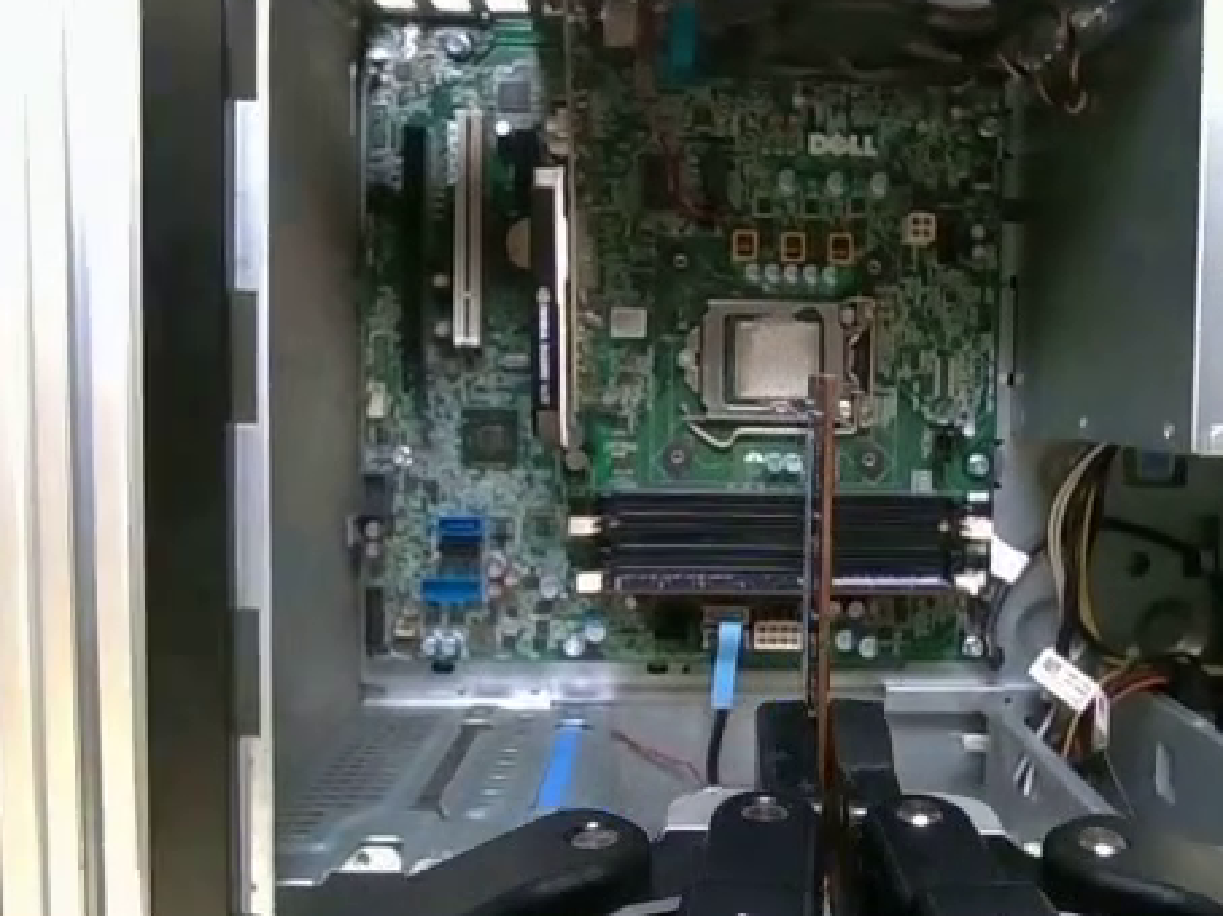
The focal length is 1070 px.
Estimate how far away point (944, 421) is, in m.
0.418
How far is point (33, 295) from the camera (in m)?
0.410
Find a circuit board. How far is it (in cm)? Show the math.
Pixel: (771, 230)
Opposite edges: (365, 342), (993, 354)
Size in pixels = sqrt((993 - 365)**2 + (354 - 342)**2) = 628 px
True size ~ 24.3 cm
Depth = focal length * true size / size in pixels = 1070 * 24.3 / 628 = 41.4 cm
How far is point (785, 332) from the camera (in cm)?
40.9
